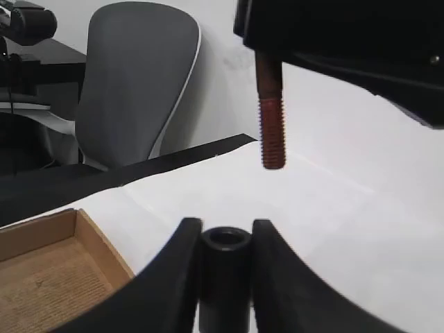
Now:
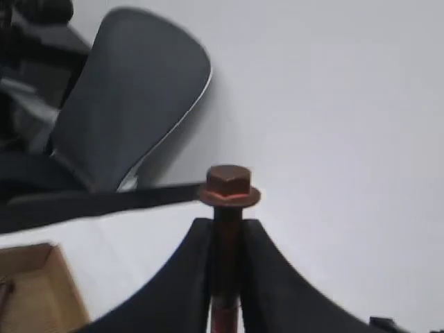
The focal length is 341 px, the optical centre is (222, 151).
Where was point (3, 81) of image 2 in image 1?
[14, 106]
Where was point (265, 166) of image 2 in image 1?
hidden
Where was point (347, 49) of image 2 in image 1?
out of view
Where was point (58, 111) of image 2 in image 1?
[74, 119]
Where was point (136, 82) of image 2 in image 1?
[132, 65]
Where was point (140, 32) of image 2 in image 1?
[122, 17]
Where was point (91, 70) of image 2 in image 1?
[90, 70]
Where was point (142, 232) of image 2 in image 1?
[168, 189]
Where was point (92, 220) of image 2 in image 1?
[117, 189]
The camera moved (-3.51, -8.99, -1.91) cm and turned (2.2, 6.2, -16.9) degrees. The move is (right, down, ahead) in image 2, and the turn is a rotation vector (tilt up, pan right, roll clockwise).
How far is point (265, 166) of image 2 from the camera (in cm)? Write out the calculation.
In image 1: hidden, so can't triangulate
Depth by eye ≈ 81.7 cm
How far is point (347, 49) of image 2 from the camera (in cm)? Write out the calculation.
In image 1: out of view, so can't triangulate
Depth by eye ≈ 68.3 cm
